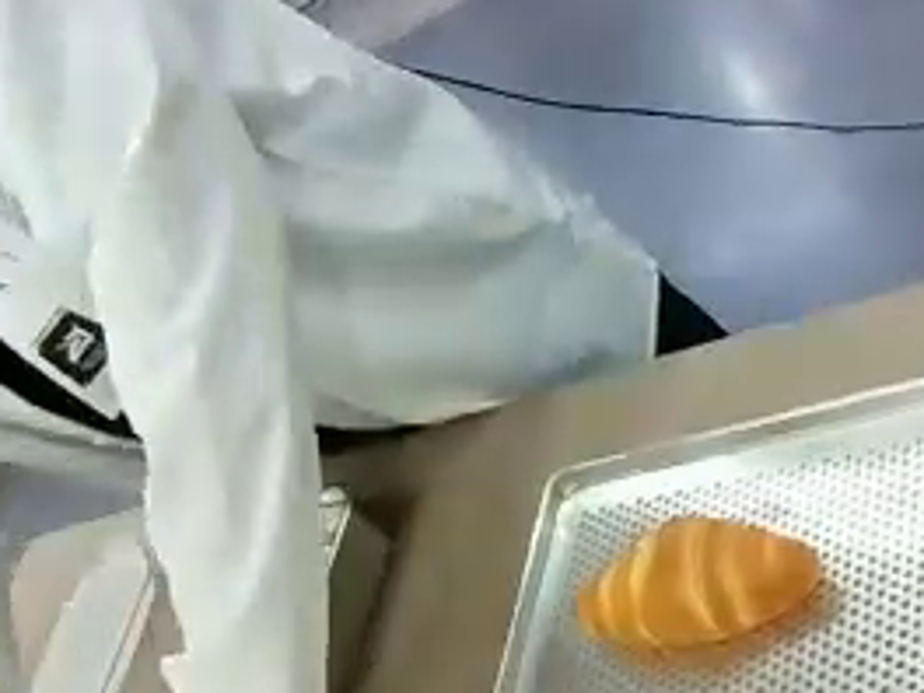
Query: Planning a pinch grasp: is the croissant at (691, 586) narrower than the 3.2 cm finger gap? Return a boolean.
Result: false
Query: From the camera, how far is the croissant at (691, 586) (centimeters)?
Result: It's roughly 62.7 cm from the lens.
